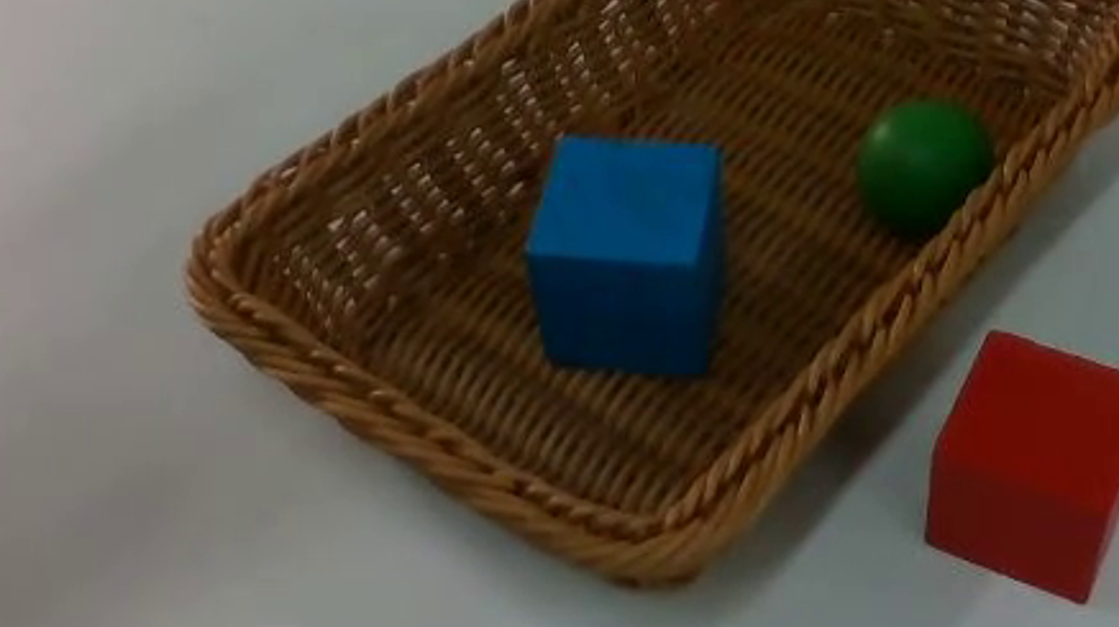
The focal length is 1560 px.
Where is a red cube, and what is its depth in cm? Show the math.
Pixel: (1040, 438)
Edges: (995, 570), (1070, 358)
Size in the image = sqrt((1070 - 995)^2 + (570 - 358)^2) = 225 px
True size: about 6.5 cm
Depth = focal length * true size / size in the image = 1560 * 6.5 / 225 = 45.1 cm
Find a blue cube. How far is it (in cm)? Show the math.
Pixel: (626, 246)
Edges: (618, 370), (632, 143)
Size in the image = sqrt((632 - 618)^2 + (370 - 143)^2) = 227 px
True size: about 7.0 cm
Depth = focal length * true size / size in the image = 1560 * 7.0 / 227 = 48.1 cm
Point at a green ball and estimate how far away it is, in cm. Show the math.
Pixel: (928, 149)
Edges: (870, 212), (970, 112)
Size in the image = sqrt((970 - 870)^2 + (212 - 112)^2) = 141 px
True size: about 4.4 cm
Depth = focal length * true size / size in the image = 1560 * 4.4 / 141 = 48.7 cm
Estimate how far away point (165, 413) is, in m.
0.498
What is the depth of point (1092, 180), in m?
0.554
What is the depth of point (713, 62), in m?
0.579
